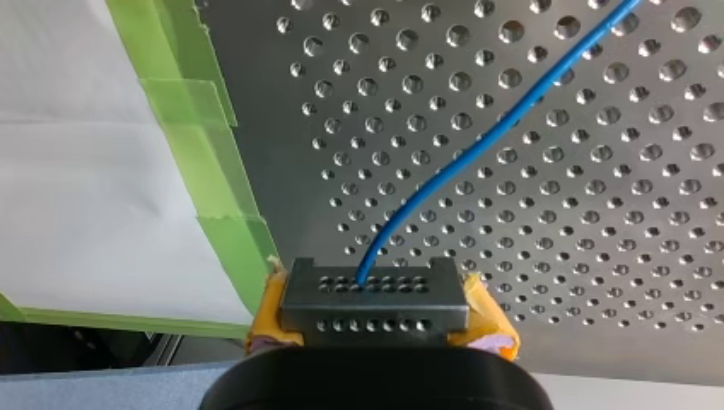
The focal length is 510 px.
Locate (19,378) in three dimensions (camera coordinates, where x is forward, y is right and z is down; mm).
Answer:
(437, -293, 135)

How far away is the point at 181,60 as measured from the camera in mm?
237

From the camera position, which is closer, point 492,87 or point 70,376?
point 492,87

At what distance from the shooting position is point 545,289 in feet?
1.01

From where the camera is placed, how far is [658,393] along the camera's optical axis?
37.0cm

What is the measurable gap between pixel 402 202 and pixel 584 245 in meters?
0.10

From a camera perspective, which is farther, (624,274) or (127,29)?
(624,274)

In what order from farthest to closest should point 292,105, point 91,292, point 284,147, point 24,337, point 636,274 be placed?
1. point 24,337
2. point 91,292
3. point 636,274
4. point 284,147
5. point 292,105

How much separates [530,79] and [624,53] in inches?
1.38

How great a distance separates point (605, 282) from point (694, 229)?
0.178 ft

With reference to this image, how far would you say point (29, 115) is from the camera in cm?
28.6

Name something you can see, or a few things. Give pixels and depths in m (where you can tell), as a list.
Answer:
- green tape (214, 154): 0.277 m
- blue cable (496, 132)
- perforated table (598, 257): 0.282 m

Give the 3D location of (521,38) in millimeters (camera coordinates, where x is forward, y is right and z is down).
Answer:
(201, 61, -70)

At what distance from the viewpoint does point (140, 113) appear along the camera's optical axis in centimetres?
26.6

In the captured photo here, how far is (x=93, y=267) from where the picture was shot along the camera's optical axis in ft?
1.27

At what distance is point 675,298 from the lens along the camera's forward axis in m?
0.29

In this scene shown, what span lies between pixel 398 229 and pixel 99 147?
17.5 centimetres

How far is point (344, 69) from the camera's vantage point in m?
0.23
